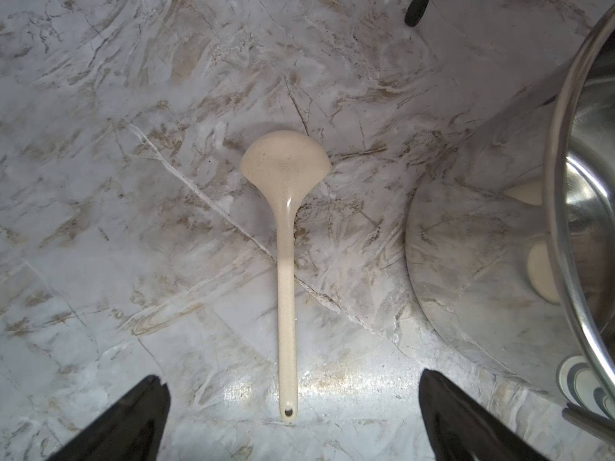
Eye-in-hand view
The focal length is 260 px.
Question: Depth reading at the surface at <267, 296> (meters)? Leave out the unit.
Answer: 0.268

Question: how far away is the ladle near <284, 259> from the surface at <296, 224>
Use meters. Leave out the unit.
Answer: 0.052

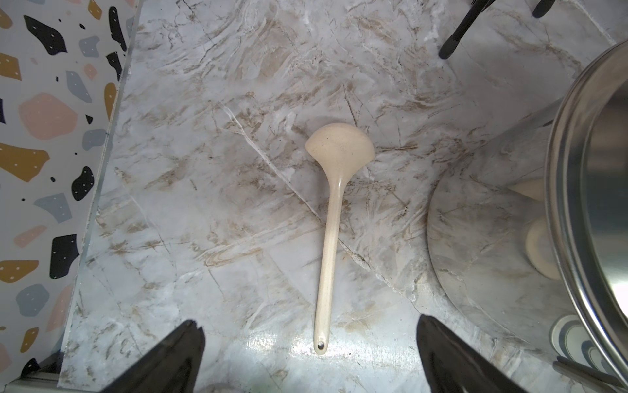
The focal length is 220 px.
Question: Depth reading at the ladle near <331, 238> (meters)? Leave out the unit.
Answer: 0.262

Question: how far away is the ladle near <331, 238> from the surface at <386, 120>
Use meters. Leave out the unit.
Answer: 0.183

